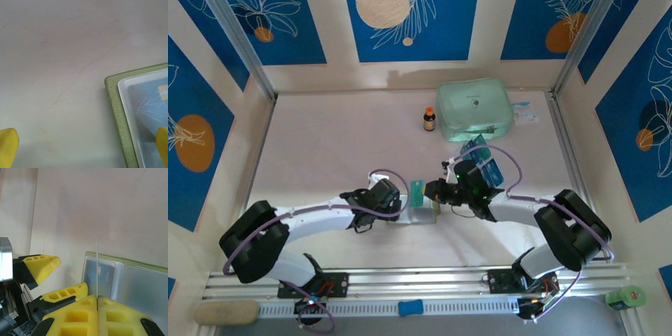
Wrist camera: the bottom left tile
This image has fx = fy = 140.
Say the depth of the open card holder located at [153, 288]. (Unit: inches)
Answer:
5.3 inches.
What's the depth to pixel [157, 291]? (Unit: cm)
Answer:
13.0 centimetres.
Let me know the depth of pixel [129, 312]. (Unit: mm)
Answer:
68 millimetres.
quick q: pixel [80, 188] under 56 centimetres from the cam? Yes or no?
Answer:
Yes.
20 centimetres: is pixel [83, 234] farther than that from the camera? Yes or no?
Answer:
Yes.
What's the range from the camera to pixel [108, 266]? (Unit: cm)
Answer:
18.0 centimetres.
